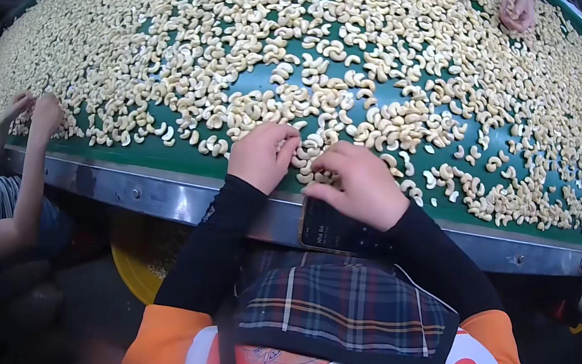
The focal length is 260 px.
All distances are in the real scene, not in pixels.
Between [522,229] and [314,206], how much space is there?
39.6cm

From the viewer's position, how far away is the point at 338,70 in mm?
373

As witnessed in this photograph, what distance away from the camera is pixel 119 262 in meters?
0.780

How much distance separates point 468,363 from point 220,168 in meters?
0.391

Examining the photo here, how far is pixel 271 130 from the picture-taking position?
1.051 feet

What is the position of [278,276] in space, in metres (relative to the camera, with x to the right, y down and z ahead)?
(-0.012, 0.082, 0.221)

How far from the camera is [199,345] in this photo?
16.2cm

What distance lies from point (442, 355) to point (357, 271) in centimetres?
11.1

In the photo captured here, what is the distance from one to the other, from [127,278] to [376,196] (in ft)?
3.042

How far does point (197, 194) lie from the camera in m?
0.375

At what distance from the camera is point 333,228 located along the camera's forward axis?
0.341m

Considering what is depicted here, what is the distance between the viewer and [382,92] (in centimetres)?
36.9

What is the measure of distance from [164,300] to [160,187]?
173 millimetres

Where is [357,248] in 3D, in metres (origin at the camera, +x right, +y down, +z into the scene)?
(0.089, 0.089, 0.341)

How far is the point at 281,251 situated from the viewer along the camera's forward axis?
1.236 feet

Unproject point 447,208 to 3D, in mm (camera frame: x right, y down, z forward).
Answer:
(246, 39, 363)

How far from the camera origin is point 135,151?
406 millimetres

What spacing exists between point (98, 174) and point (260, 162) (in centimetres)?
33.7
